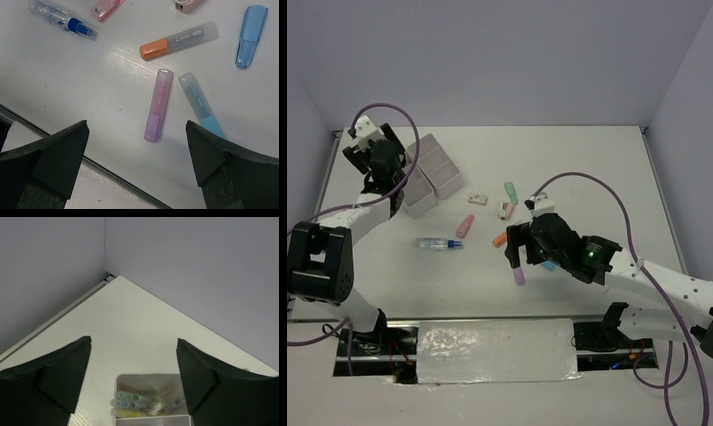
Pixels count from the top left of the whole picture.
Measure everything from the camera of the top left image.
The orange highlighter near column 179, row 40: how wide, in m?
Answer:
Approximately 0.025 m
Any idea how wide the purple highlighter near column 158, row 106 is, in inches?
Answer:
Approximately 1.0 in
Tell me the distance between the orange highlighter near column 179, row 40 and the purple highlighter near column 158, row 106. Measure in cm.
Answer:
Approximately 10.5 cm
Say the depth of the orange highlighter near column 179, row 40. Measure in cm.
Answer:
Approximately 25.6 cm
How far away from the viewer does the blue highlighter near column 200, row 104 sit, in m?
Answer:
Approximately 0.251 m
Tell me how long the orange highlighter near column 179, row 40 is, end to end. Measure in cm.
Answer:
Approximately 12.0 cm
